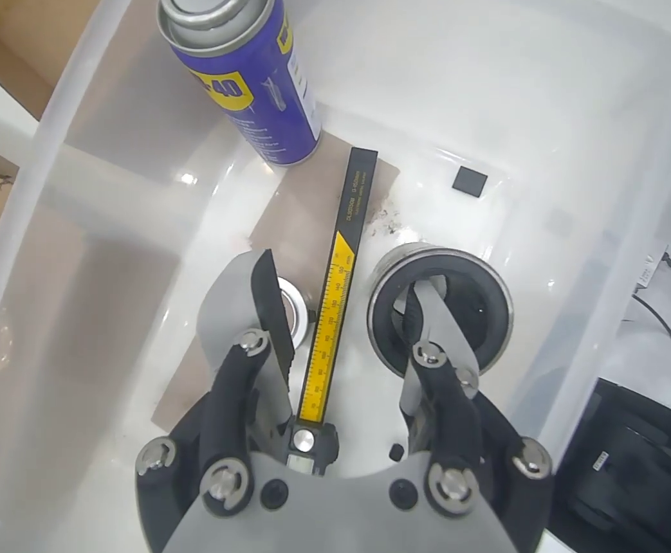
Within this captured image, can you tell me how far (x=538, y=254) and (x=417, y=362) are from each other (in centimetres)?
13.2

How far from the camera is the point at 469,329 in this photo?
11.8 centimetres

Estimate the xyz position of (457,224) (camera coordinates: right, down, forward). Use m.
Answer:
(0.071, -0.030, 0.178)

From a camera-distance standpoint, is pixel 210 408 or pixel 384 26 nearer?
pixel 210 408

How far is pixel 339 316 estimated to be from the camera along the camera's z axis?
7.04 inches

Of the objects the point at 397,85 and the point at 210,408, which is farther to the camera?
the point at 397,85

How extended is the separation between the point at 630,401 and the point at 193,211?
75.0cm

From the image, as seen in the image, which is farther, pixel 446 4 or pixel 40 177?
pixel 446 4

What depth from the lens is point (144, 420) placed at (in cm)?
19.3

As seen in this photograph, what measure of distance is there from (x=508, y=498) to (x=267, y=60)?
0.478 ft

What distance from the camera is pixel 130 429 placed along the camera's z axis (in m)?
0.193

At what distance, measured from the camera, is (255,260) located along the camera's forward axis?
0.106 metres

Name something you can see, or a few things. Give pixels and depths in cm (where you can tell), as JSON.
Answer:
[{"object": "clear bin", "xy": [17, 195]}, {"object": "caliper", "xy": [345, 233], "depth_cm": 17.9}, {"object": "bearing", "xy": [493, 301], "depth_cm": 11.1}]

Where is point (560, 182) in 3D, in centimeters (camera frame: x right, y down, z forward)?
(13.0, -5.4, 17.2)

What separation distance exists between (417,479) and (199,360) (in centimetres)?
16.7

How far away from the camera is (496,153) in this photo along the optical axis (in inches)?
7.01

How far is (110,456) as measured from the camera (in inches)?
7.74

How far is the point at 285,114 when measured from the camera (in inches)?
5.37
